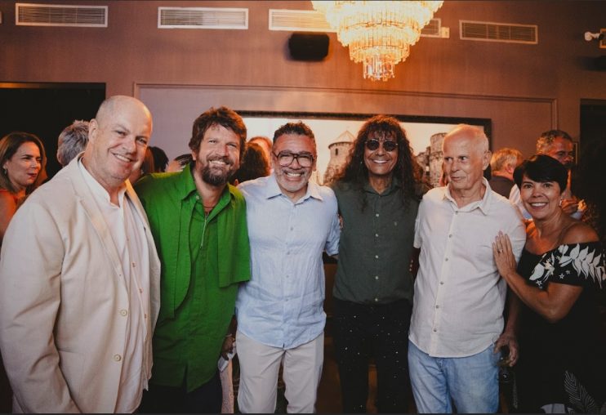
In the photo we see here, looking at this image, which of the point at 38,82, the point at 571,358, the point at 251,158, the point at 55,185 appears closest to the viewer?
the point at 55,185

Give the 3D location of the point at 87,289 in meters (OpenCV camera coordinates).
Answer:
(-0.76, 0.29, 1.45)

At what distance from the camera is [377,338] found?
2.31 metres

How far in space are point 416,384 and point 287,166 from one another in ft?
4.44

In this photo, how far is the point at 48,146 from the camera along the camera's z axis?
7707 millimetres

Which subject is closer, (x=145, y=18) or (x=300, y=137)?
(x=300, y=137)

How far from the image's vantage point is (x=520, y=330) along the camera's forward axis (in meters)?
2.19

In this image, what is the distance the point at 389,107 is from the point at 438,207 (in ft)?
10.1

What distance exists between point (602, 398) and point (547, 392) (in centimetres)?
23

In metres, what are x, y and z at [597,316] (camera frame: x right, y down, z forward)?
(1.37, 0.51, 1.90)

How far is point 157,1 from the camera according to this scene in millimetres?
4832

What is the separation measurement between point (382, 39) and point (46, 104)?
6197 millimetres

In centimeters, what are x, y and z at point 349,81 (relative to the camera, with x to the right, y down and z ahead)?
(56, -153, 496)

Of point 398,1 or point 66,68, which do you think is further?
point 66,68

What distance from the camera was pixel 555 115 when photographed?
16.9ft

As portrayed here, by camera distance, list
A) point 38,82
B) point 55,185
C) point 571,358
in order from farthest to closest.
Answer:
point 38,82 > point 571,358 > point 55,185

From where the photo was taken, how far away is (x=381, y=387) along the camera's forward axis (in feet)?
7.59

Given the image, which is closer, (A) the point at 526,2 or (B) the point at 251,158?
(B) the point at 251,158

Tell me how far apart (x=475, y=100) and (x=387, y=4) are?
2150mm

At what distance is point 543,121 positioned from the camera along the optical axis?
5.18 metres

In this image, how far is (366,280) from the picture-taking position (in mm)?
2330

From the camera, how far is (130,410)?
160 centimetres

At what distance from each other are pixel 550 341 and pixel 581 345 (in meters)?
0.13
